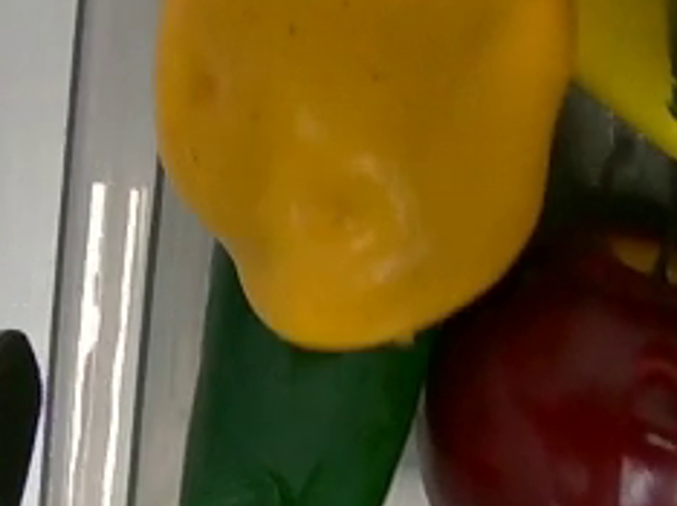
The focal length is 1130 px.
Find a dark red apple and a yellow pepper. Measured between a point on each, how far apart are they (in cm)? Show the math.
Dark red apple: pixel (559, 458), depth ≈ 21.7 cm
Yellow pepper: pixel (365, 41), depth ≈ 15.7 cm
Gap across the image ≈ 7.9 cm
Depth gap = 21.7 - 15.7 = 6.0 cm
Total distance = √(gap across the image² + depth gap²) = √(7.9² + 6.0²) = 9.9 cm
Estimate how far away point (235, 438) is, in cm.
21.0
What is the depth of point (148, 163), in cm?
19.7
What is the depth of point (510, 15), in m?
0.161
